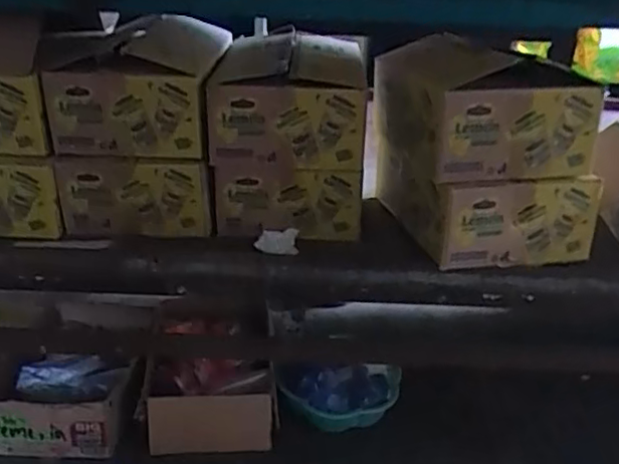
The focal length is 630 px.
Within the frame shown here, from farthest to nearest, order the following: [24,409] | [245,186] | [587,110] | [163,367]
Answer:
[163,367]
[24,409]
[245,186]
[587,110]

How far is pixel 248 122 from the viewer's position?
0.992m

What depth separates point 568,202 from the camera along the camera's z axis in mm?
950

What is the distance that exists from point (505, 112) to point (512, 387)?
0.564 meters

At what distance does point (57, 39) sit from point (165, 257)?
1.410 feet

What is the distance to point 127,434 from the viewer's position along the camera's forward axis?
1.166 metres

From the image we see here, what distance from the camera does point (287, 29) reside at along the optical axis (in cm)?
127.7

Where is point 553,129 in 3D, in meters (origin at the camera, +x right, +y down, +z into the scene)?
(0.354, -0.150, 0.920)

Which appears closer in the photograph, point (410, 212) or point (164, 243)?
point (164, 243)

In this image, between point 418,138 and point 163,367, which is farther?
point 163,367

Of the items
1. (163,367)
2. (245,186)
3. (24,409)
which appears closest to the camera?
(245,186)

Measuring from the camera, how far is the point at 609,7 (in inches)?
36.13

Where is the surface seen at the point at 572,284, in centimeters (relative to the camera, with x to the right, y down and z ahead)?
(39.6, 8.0, 95.4)

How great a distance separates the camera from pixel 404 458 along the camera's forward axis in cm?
122.3

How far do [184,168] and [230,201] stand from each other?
0.099 meters

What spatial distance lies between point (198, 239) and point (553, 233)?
55.5 cm

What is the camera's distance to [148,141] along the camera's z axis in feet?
3.234

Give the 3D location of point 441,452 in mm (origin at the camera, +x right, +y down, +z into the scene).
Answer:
(256, 428, 1227)

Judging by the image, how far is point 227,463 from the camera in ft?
3.927

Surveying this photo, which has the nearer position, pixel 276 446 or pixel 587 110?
pixel 587 110

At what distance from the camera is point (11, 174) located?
38.58 inches

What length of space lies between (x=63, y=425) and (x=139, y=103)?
61.4 cm

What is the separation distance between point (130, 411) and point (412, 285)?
58.2cm
